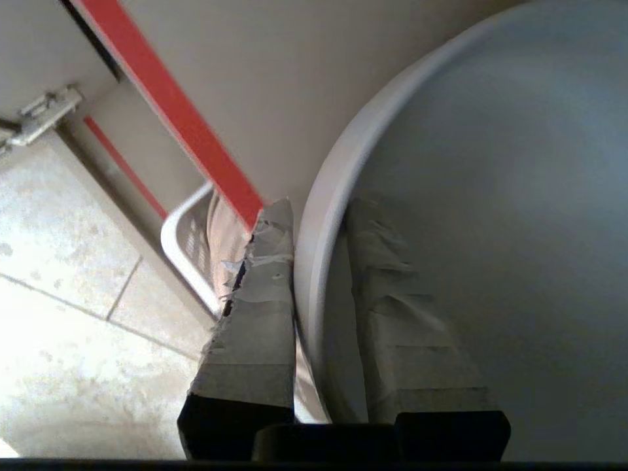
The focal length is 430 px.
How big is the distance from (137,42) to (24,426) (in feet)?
2.185

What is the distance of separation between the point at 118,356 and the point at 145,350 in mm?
39

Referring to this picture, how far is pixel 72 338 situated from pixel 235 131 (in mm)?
574

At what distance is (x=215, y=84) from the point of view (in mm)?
125

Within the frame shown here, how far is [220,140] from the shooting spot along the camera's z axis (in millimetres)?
130

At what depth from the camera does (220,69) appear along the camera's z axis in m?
0.124

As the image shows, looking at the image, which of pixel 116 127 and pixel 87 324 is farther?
pixel 87 324

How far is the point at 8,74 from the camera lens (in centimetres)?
28.0

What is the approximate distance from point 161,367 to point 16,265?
0.246 metres

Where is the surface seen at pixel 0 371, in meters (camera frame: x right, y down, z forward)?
(-0.432, 0.188, 0.552)

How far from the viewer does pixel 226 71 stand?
0.124 m

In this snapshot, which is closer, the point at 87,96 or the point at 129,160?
the point at 87,96

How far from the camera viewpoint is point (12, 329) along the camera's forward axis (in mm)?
549

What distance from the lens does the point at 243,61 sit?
0.411 feet

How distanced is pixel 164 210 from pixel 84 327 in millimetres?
220

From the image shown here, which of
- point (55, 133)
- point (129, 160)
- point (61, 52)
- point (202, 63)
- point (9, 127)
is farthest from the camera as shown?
point (129, 160)

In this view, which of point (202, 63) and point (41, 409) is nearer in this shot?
point (202, 63)

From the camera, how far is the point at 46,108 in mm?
374

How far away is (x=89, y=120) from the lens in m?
0.483

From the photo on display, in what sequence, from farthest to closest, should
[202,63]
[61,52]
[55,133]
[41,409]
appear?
1. [41,409]
2. [55,133]
3. [61,52]
4. [202,63]

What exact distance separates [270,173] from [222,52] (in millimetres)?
38

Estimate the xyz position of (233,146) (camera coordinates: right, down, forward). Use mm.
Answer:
(-25, -27, 131)

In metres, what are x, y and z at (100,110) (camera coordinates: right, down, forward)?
(-0.251, -0.147, 0.485)
